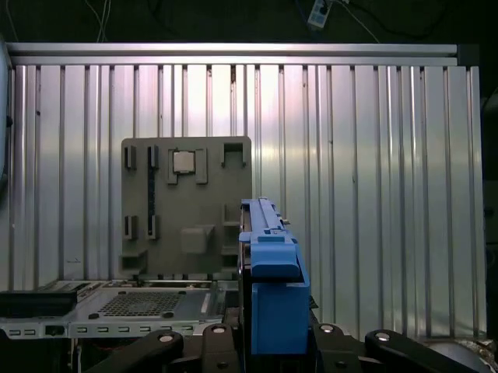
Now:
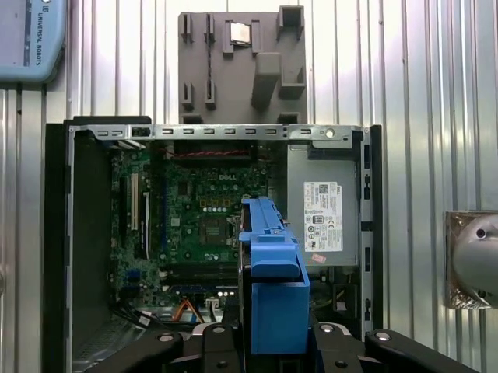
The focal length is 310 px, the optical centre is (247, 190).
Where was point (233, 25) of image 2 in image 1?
[176, 154]
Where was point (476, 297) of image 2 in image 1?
out of view
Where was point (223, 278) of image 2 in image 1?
out of view
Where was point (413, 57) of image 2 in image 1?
[363, 179]
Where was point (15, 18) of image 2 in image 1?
out of view
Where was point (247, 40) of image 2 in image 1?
[191, 168]
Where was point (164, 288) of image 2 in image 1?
out of view
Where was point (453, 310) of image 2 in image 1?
out of view
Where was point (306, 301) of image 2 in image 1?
on the gripper
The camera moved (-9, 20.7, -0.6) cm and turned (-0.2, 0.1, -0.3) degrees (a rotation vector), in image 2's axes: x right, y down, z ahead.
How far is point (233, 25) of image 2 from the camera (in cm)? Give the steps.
Same point in image 1: (176, 154)
Lens distortion: small
Corrected for the turn = (176, 154) rotated by (0.2, -0.1, 0.3) degrees = (176, 153)
Parallax in y = 153 - 25 = 128 px
Pixels from centre = 153 - 190 = -37 px
Depth = (focal length · move down - pixels from centre · move ahead) / parallax = (310 · 20.7 - (-37) · (-0.6)) / 128 = (6417 - 22.2) / 128 = 6394.8 / 128 = 50.0 cm
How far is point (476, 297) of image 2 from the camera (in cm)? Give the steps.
Same point in image 1: out of view, so can't triangulate
Depth ≈ 47.9 cm
